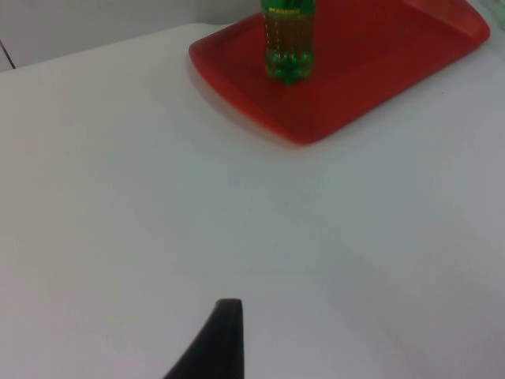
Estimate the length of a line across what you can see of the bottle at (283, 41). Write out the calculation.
Actual size ≈ 5.7 cm
Opposite edges: (266, 41), (312, 41)
Apparent size = 312 - 266 = 46 px
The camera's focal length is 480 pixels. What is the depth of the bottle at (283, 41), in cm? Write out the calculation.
Distance from the camera = focal length * actual size / apparent size = 480 * 5.7 / 46 = 59.5 cm
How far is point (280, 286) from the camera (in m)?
0.444
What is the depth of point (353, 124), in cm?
58.1
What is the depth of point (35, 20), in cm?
65.9
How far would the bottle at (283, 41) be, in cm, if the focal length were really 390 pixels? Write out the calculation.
Distance from the camera = focal length * actual size / apparent size = 390 * 5.7 / 46 = 48.3 cm
